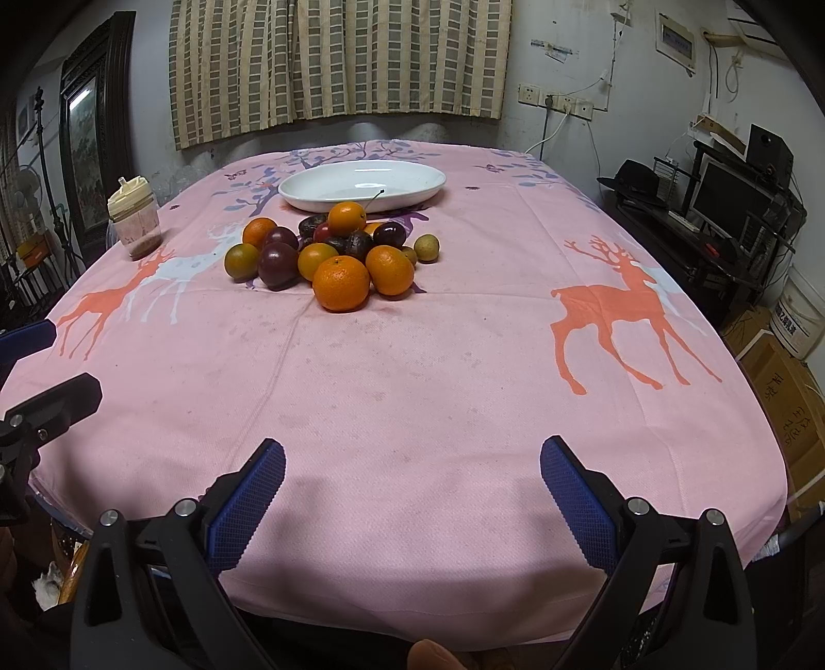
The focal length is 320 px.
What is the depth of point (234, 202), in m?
0.467
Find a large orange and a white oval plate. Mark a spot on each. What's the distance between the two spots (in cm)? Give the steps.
Large orange: pixel (342, 278), depth: about 23.0 cm
White oval plate: pixel (396, 175), depth: about 50.7 cm
Offset in the image plane: about 26.1 cm
Depth offset = 50.7 - 23.0 = 27.7 cm
Straight-line distance = sqrt(offset in the image plane^2 + depth offset^2) = sqrt(26.1^2 + 27.7^2) = 38.1 cm
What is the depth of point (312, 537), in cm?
12.0
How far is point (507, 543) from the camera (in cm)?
11.9
